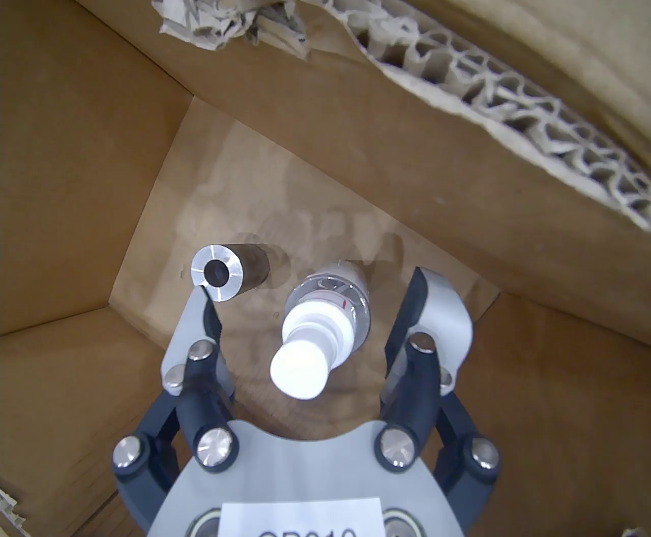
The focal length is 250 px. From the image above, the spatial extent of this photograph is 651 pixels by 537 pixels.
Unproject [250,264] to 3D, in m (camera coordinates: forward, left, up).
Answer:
(0.176, 0.049, 0.000)

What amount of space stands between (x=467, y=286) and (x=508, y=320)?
3.6 centimetres

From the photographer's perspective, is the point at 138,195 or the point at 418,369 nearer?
the point at 418,369

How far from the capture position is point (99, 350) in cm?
21.0

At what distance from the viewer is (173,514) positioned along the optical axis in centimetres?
5.6

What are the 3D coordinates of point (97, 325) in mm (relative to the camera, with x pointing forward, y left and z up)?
(227, 211, -57)

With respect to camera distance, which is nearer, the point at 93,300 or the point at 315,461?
the point at 315,461

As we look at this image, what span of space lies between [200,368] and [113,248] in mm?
220

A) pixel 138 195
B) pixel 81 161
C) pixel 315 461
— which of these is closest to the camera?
pixel 315 461

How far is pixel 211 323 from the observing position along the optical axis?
3.89 inches

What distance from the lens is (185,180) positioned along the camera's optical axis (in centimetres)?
21.8

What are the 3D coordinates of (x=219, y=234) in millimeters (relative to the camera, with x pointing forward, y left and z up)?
(218, 89, 27)

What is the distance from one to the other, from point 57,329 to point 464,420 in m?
0.30

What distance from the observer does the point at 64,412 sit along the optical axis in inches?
6.22

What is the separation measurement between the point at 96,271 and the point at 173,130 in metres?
0.15

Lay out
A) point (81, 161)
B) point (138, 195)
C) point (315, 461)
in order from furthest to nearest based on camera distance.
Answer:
point (138, 195) > point (81, 161) > point (315, 461)

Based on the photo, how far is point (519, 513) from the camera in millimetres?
80

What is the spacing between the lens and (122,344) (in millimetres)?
227

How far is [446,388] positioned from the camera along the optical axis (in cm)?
7.5

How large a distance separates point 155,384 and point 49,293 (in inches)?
4.61

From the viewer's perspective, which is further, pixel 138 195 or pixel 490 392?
pixel 138 195

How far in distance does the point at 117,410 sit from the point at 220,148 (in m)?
0.22

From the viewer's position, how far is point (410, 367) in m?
0.07
